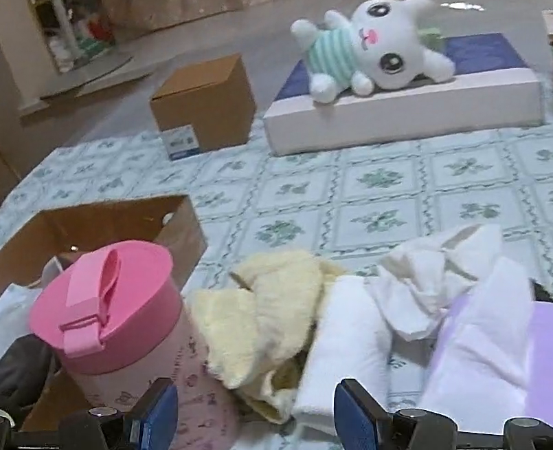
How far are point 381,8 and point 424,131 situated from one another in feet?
0.540

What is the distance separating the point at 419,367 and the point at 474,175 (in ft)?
0.862

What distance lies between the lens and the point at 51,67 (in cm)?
192.4

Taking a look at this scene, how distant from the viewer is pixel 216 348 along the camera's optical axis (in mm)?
321

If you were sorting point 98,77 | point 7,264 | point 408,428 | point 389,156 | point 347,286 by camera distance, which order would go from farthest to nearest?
point 98,77, point 389,156, point 7,264, point 347,286, point 408,428

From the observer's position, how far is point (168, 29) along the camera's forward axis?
7.415ft

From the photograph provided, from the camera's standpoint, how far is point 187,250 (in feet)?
1.642

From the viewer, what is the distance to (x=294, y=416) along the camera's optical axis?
11.83 inches

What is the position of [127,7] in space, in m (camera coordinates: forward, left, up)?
(2.240, 0.699, 1.055)

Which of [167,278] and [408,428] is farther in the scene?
[167,278]

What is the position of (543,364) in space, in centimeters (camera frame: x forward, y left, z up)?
(22.4, -13.3, -6.6)

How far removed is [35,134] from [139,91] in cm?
86.2

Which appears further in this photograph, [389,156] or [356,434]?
[389,156]

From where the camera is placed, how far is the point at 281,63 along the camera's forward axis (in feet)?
3.488

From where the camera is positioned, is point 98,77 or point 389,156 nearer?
point 389,156

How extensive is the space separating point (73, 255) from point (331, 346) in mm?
391

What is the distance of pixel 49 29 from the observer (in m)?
1.897

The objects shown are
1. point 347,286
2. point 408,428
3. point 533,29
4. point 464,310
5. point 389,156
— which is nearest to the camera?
point 408,428

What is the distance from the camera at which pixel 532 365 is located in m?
0.225

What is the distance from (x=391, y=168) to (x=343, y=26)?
0.198 m

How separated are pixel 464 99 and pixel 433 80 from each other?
5.0 centimetres

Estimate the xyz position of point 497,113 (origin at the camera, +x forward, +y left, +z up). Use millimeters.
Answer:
(581, -271, 139)

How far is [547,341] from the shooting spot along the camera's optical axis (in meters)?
0.236
